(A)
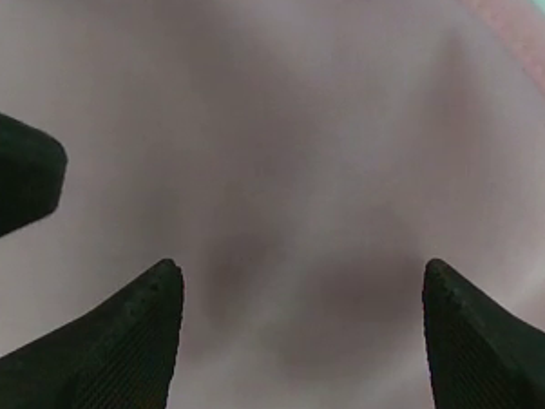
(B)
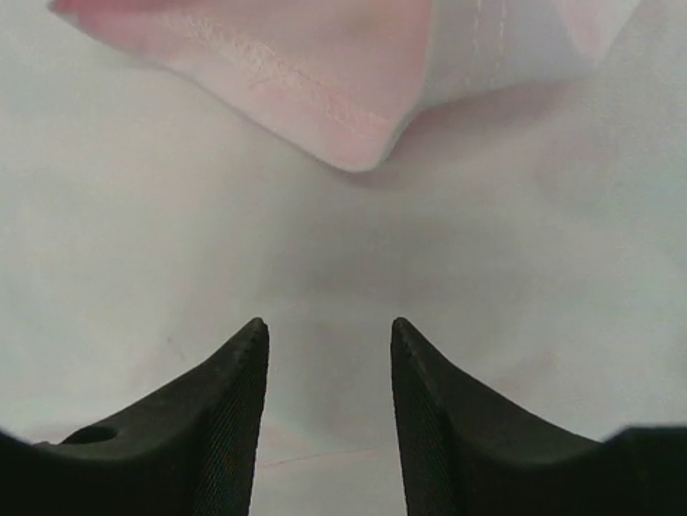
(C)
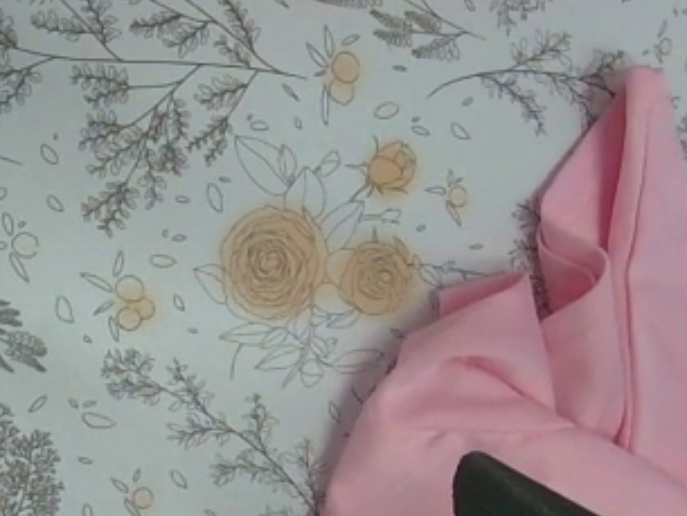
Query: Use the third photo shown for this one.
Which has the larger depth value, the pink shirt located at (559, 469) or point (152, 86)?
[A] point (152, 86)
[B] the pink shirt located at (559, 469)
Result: B
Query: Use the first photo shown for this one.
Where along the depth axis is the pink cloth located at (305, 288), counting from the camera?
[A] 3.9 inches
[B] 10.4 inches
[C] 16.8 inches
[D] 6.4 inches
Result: D
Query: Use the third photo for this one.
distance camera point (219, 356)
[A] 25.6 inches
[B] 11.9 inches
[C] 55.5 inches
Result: B
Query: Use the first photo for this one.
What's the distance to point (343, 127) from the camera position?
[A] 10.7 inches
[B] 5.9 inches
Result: B
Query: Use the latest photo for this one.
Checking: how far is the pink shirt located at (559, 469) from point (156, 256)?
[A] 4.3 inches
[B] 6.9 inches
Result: B
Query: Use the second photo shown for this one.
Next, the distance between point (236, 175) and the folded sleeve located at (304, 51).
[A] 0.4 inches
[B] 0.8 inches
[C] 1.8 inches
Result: C
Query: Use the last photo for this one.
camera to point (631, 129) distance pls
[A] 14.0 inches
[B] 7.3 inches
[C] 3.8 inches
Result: A
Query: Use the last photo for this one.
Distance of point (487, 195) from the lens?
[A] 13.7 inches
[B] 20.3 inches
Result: A
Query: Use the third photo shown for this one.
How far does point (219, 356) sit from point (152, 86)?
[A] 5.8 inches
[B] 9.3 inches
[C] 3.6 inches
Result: C
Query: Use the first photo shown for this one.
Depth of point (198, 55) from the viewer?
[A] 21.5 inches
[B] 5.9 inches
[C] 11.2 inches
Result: B
